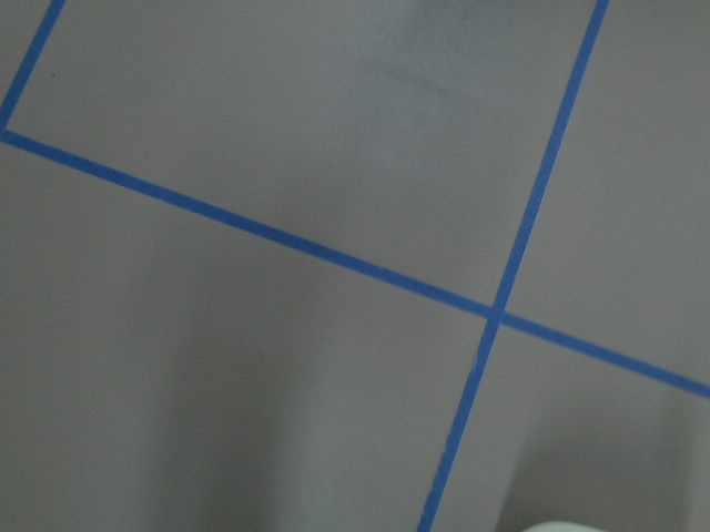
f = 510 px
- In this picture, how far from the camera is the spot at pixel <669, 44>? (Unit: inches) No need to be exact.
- The depth is 17 in.
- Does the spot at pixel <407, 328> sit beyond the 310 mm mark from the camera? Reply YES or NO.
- YES.
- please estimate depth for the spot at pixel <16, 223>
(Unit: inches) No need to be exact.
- The spot at pixel <16, 223> sits about 15 in away.
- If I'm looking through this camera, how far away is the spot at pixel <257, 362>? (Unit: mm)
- Approximately 381 mm.
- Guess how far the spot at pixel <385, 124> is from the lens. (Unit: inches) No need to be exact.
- The depth is 16 in.
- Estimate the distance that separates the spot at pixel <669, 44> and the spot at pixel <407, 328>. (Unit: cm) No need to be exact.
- About 32 cm.
